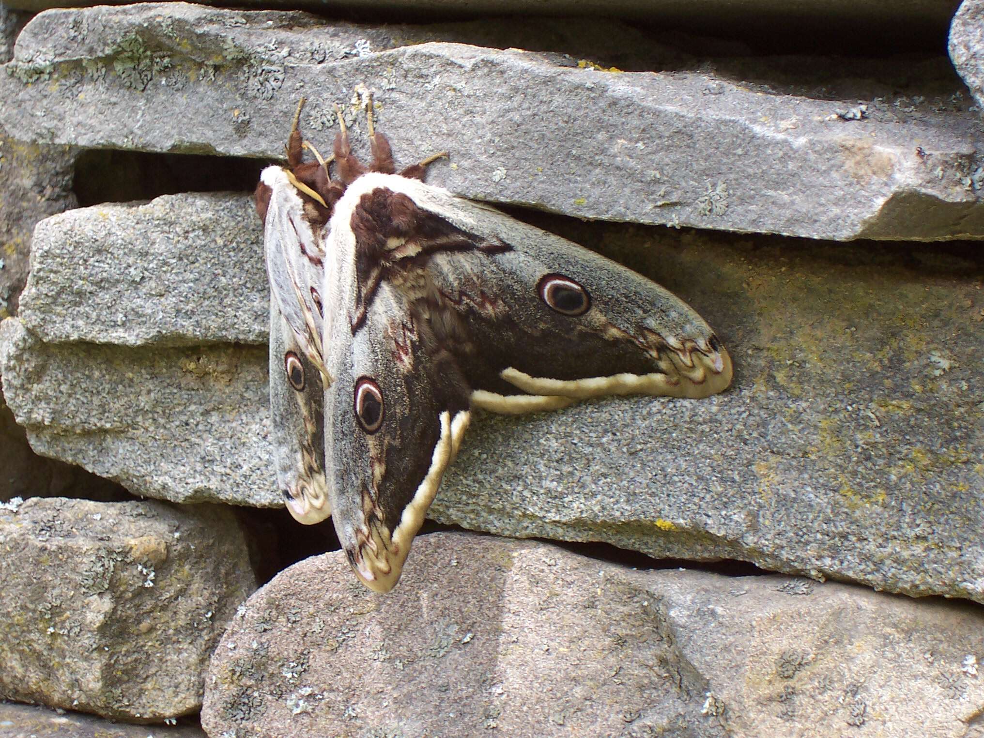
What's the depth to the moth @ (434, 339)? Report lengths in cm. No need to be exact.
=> Roughly 21 centimetres
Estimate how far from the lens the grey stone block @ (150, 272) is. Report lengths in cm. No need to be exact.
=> Roughly 24 centimetres
